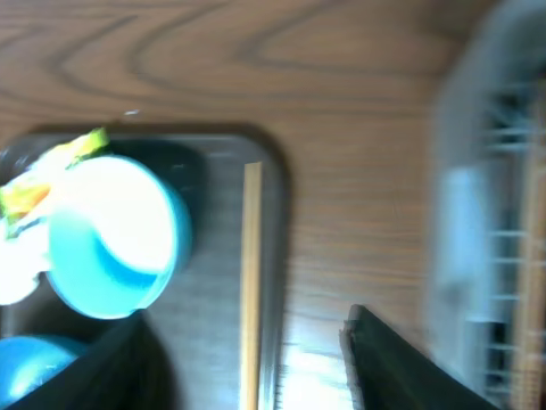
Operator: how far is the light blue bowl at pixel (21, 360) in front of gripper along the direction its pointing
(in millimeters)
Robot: 183 millimeters.
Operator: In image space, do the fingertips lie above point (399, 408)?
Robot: Yes.
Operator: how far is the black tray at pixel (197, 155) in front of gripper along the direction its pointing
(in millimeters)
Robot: 217 millimeters.
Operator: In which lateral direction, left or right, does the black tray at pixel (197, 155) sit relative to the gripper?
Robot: Left.
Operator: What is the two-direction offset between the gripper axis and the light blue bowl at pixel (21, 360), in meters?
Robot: Left by 0.214 meters, down by 0.211 meters.
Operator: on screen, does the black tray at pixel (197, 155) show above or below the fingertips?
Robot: Above.
